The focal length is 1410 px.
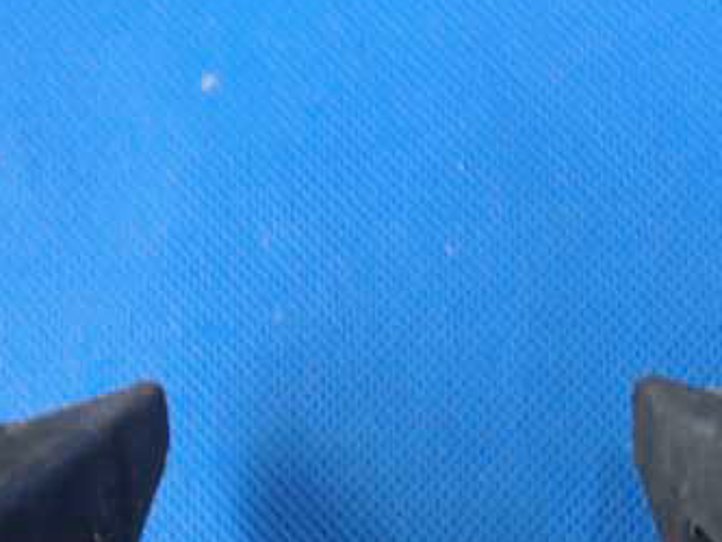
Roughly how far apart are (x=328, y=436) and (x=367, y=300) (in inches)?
0.77

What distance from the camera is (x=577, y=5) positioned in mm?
207

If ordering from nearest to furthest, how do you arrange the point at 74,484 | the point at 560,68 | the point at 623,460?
the point at 74,484 < the point at 623,460 < the point at 560,68

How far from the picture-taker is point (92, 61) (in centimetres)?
20.7

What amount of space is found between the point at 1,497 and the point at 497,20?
0.121 m

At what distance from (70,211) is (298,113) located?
0.114 ft

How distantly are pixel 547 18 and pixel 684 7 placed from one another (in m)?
0.020

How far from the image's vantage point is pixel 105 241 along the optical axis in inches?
7.80

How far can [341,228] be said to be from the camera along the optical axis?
19.6cm

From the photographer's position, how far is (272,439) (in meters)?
0.187

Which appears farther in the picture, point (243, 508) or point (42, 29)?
point (42, 29)

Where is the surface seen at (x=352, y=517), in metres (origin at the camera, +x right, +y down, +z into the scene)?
(-0.001, 0.032, 0.183)

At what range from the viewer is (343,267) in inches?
7.64

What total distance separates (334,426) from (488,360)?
22mm

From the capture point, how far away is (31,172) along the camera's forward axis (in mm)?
202

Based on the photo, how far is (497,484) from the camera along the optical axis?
0.183 metres

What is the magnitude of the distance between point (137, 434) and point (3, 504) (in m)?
0.041

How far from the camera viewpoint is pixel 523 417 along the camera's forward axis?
185 mm

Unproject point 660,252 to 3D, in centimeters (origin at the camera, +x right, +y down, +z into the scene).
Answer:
(4.1, -0.3, 19.4)

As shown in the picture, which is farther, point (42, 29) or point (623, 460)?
point (42, 29)

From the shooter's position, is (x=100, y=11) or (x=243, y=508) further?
(x=100, y=11)

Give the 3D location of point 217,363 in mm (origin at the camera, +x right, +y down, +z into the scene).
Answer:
(-19, 13, 191)

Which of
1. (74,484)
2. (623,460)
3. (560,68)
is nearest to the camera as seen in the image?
(74,484)
